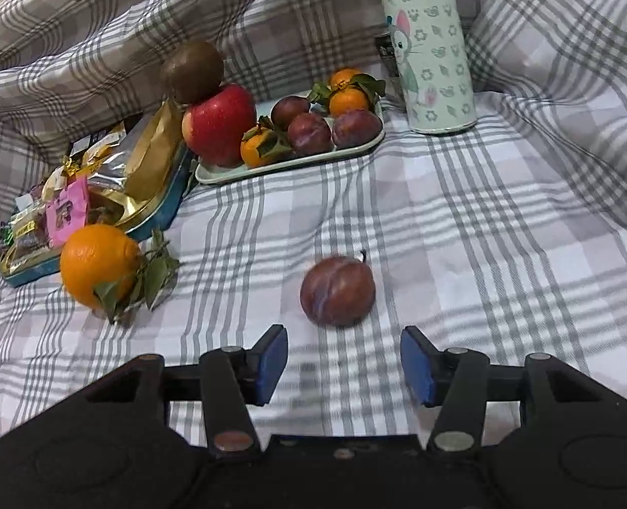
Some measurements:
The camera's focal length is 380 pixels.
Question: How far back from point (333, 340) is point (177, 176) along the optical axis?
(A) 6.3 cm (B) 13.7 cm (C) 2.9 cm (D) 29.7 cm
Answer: B

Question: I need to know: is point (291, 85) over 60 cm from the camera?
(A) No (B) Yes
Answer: A

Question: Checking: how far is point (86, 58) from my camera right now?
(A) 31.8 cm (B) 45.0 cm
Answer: A

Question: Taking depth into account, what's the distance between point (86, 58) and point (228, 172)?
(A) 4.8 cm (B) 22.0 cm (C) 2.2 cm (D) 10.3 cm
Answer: B

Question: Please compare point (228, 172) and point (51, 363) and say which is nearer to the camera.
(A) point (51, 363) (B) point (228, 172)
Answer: A

